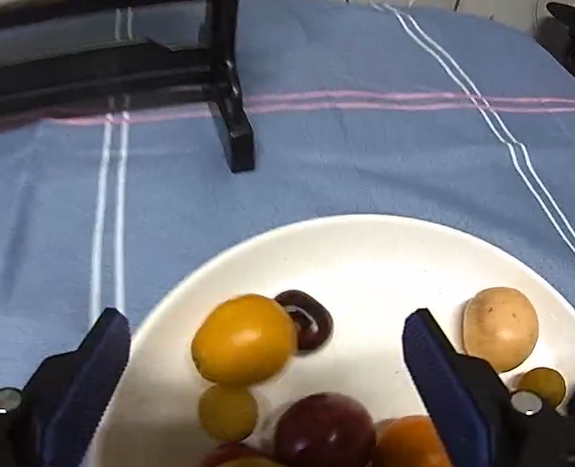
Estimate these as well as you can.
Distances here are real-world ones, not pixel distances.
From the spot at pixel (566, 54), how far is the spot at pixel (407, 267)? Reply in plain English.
It comes to 44.2 in.
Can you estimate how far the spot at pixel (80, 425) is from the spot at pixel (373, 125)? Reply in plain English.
roughly 11.6 in
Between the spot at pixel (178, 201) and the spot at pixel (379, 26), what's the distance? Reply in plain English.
It comes to 11.9 in.
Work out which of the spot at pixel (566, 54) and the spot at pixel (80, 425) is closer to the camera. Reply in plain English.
The nearer one is the spot at pixel (80, 425).
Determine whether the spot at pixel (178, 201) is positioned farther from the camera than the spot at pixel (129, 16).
No
